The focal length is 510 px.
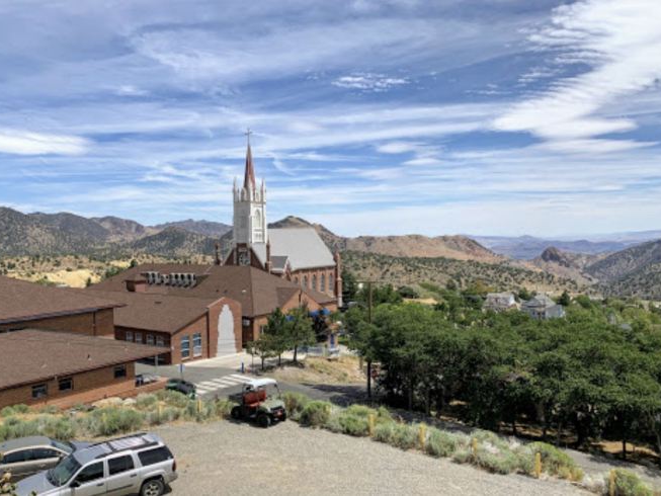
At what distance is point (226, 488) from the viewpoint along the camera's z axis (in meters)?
16.1

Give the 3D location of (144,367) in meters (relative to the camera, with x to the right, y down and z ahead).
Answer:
(-15.14, 9.76, 41.29)

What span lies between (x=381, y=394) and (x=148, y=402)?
1698 cm

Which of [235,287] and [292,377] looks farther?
[235,287]

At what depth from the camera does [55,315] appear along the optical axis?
31.2 metres

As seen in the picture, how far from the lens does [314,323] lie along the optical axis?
53758 mm

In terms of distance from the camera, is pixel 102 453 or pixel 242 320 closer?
pixel 102 453

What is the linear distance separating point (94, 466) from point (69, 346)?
16.3m

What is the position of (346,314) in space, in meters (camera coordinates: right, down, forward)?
(1.47, 6.07, 46.75)

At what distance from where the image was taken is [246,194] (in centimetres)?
7500

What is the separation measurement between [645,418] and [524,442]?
18.6 feet

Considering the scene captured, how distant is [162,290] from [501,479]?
52000 millimetres

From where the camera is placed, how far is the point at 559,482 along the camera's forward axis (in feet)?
59.1

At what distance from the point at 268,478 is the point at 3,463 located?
8.03 meters

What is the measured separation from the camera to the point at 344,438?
71.9 ft

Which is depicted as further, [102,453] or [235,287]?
[235,287]

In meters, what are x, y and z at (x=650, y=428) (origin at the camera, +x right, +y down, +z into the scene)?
(15.48, 8.76, 25.00)

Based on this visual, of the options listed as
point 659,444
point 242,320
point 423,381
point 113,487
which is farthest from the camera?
point 242,320

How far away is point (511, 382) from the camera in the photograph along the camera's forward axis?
2816 cm

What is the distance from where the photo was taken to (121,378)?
95.4 feet

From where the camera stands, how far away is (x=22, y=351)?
26.4 meters

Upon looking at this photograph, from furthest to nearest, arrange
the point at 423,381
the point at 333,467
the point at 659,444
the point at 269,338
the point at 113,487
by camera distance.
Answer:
1. the point at 269,338
2. the point at 423,381
3. the point at 659,444
4. the point at 333,467
5. the point at 113,487

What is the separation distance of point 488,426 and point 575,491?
11.9 m
